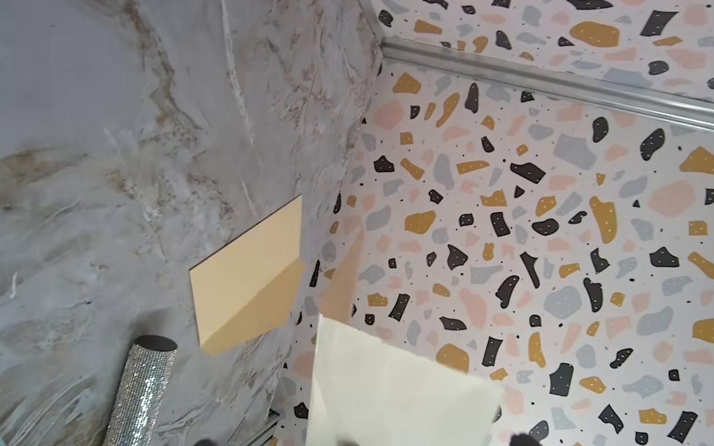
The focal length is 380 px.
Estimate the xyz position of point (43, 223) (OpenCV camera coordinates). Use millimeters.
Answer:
(-213, 1, 261)

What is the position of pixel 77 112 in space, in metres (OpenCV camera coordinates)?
(-0.188, -0.069, 0.262)

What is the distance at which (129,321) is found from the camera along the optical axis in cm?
35.1

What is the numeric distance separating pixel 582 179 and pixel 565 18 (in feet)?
0.837

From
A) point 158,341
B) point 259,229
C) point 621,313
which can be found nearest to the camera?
point 158,341

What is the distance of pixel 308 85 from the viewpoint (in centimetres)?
50.2

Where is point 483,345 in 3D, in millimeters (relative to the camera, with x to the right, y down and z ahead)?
(232, 212, 674)

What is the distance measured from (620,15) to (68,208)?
61.3 cm

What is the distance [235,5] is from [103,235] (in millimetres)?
221

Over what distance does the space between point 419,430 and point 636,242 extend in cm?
60.5

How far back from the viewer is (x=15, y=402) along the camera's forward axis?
0.277 meters

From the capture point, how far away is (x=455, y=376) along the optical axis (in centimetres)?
18.6

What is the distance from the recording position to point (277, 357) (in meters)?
0.673

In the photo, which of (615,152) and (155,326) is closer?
(155,326)

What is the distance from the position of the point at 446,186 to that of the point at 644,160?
0.325 metres

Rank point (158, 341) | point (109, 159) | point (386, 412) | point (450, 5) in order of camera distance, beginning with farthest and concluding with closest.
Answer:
point (450, 5) → point (158, 341) → point (109, 159) → point (386, 412)

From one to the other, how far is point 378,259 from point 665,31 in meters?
0.521

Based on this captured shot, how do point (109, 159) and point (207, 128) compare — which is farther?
point (207, 128)

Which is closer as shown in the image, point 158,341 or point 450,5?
point 158,341

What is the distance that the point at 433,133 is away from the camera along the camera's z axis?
71.9 centimetres

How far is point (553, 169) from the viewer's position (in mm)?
657

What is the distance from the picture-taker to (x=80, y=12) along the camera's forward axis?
24.9 cm

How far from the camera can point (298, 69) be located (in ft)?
1.550
